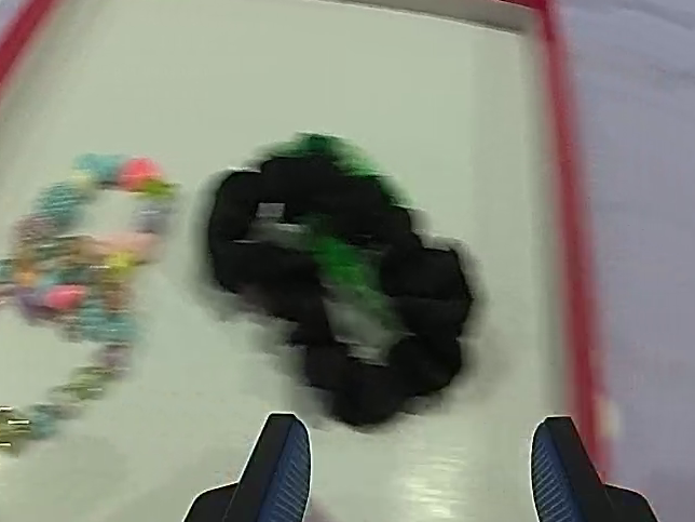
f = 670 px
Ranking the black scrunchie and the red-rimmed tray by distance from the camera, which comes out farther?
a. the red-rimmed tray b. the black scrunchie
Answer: a
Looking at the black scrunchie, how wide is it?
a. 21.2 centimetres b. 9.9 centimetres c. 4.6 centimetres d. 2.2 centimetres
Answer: c
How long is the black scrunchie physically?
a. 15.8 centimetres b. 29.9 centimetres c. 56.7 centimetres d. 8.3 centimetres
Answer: d
